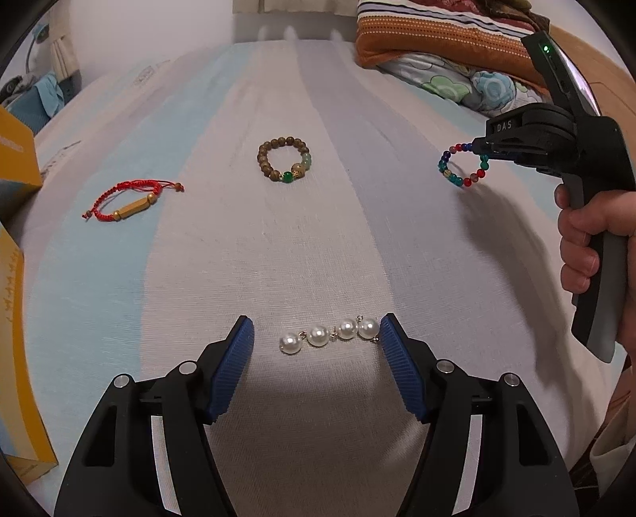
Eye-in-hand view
- Which has the larger depth value, point (222, 99) or point (290, 218)?
- Point (222, 99)
- From the camera, how far is point (410, 278) (millimeters)?
- 148 mm
- What's the z-distance of point (179, 260) from the camera (millimeters)?
- 136 mm
- Please determine how far apart point (461, 90) and point (179, 260) are. Use millimeters.
- 808 mm
- what is distance of point (461, 90) to the camera
Use millimeters.
- 495 mm
- Looking at this photo, what's the depth of point (376, 429) (millimeters)?
- 97 mm
- Tell me the distance between the camera and point (233, 70). Use millimeters.
- 456 mm
